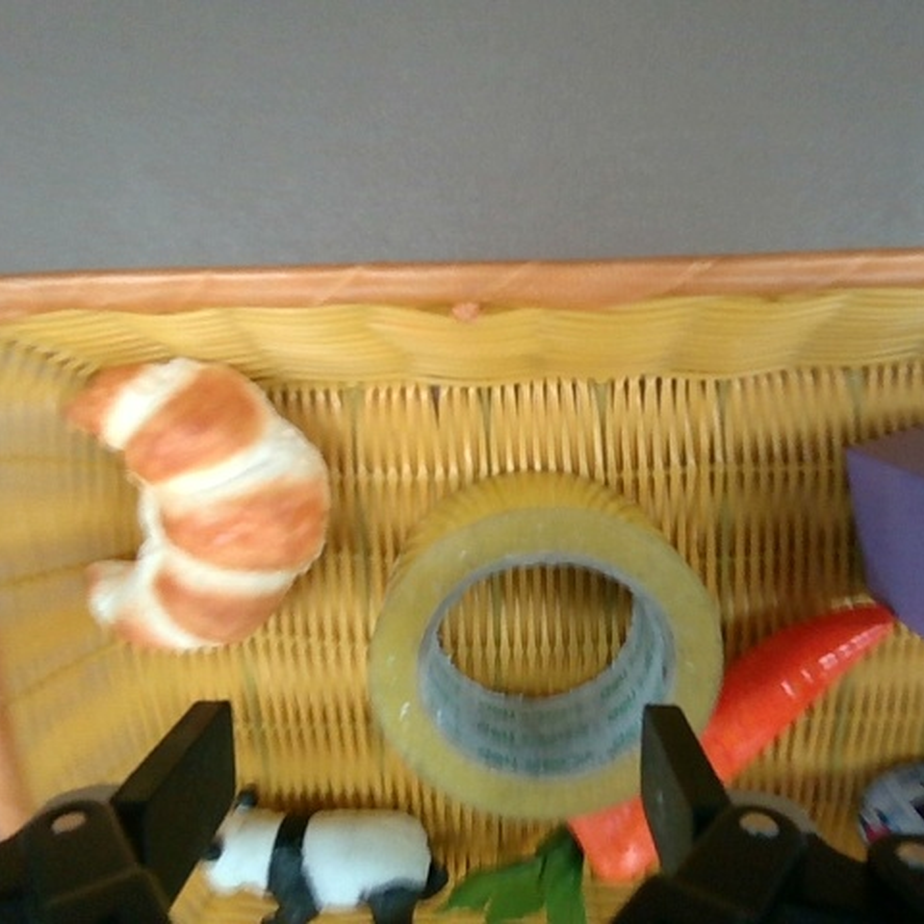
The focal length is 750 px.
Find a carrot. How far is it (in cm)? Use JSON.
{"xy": [788, 672], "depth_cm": 25.3}
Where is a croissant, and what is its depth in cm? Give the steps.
Pixel: (235, 499)
Edges: (186, 359), (220, 644)
Span in the image = sqrt((220 - 186)^2 + (644 - 359)^2) = 287 px
Real span ≈ 9.2 cm
Distance from the camera = focal length * real span / span in the image = 750 * 9.2 / 287 = 24.0 cm
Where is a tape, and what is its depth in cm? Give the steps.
Pixel: (509, 755)
Edges: (414, 767), (657, 531)
Span in the image = sqrt((657 - 414)^2 + (767 - 531)^2) = 339 px
Real span ≈ 11.0 cm
Distance from the camera = focal length * real span / span in the image = 750 * 11.0 / 339 = 24.3 cm
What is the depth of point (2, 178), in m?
0.246
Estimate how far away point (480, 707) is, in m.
0.272
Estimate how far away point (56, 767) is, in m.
0.248
